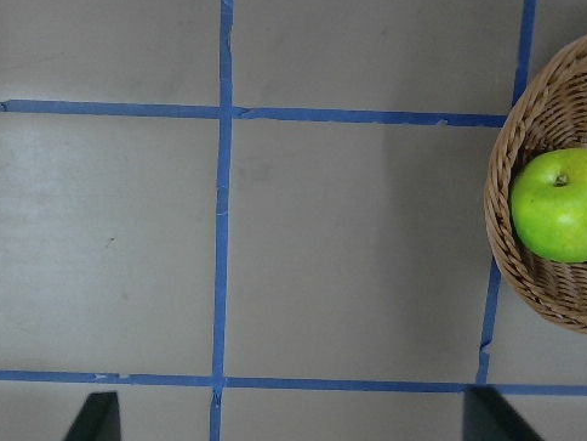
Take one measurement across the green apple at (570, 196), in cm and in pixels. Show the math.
True size ≈ 8.4 cm
Endpoints: (570, 148), (570, 263)
Apparent size = 263 − 148 = 115 px
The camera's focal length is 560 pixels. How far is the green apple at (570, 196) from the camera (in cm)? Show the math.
Distance from the camera = focal length × true size ÷ apparent size = 560 × 8.4 ÷ 115 = 40.9 cm
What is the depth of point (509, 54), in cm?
44.9
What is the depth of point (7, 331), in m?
0.495
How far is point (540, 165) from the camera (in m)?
0.419
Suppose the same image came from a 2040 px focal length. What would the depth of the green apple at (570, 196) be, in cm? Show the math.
Distance from the camera = focal length × true size ÷ apparent size = 2040 × 8.4 ÷ 115 = 149.0 cm
